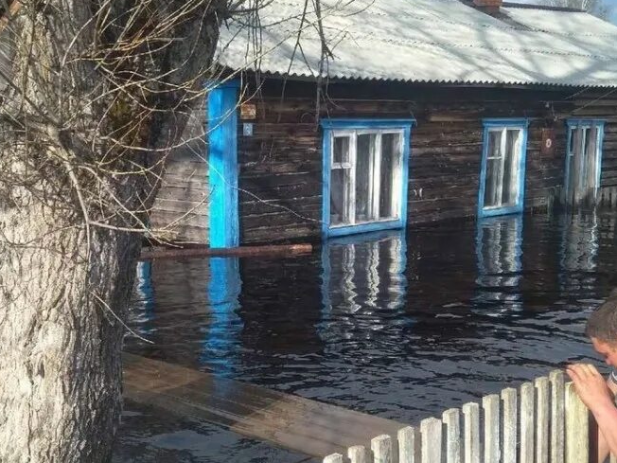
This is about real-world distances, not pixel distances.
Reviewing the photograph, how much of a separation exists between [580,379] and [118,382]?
8.77 feet

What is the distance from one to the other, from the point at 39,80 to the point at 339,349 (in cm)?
538

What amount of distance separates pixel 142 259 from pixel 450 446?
11.0 meters

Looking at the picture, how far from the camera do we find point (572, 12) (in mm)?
32868

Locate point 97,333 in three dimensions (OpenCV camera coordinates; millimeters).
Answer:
(-1181, 572, 4952)

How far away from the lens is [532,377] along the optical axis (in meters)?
7.91

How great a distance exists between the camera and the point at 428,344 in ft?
30.6

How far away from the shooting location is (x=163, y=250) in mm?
14867

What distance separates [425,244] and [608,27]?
740 inches

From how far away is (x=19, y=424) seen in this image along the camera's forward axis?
4854mm

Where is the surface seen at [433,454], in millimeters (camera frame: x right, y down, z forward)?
(522, 930, 3712)

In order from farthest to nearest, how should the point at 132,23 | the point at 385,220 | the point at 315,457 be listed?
1. the point at 385,220
2. the point at 315,457
3. the point at 132,23

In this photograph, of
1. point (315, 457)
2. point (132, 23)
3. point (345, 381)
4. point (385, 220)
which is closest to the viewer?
point (132, 23)

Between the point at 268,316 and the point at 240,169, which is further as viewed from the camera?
the point at 240,169

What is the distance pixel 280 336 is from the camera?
31.3ft

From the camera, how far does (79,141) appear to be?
4439 mm

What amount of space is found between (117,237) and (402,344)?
4.98m

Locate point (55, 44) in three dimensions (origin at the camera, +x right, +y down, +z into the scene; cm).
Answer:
(-120, -88, 426)

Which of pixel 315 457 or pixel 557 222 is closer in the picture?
pixel 315 457

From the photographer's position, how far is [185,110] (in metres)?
5.02

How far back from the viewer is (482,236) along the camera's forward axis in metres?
17.9

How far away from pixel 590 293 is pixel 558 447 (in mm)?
8211

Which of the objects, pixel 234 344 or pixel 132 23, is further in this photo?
pixel 234 344
